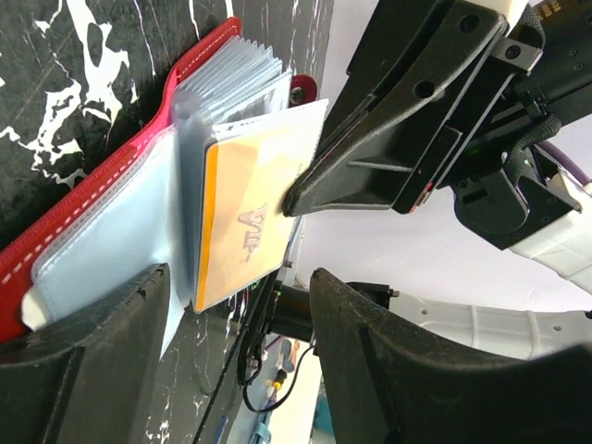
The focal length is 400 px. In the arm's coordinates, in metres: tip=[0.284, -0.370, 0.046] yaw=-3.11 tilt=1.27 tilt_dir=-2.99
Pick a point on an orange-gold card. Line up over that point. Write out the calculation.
Orange-gold card: pixel (248, 222)
Going straight down, the gripper lands at: (200, 264)
Offset right in the picture ≈ 0.021 m
Offset up in the picture ≈ 0.006 m
Picture right, in the arm's axes = (cos(yaw), sin(yaw)) = (cos(-3.11), sin(-3.11)) = (-1.000, -0.032)
Picture up, in the arm's axes = (-sin(yaw), cos(yaw)) = (0.032, -1.000)
Move = offset right · picture right + offset up · picture up = 0.021 · (-1.000, -0.032) + 0.006 · (0.032, -1.000) = (-0.021, -0.007) m
New position = tip + move = (0.284, -0.370) + (-0.021, -0.007) = (0.263, -0.377) m
Distance to move = √((-0.021)² + (-0.007)²) = 0.022 m
Lined up already (within 0.02 m)? 0.022 ≥ 0.02, so no
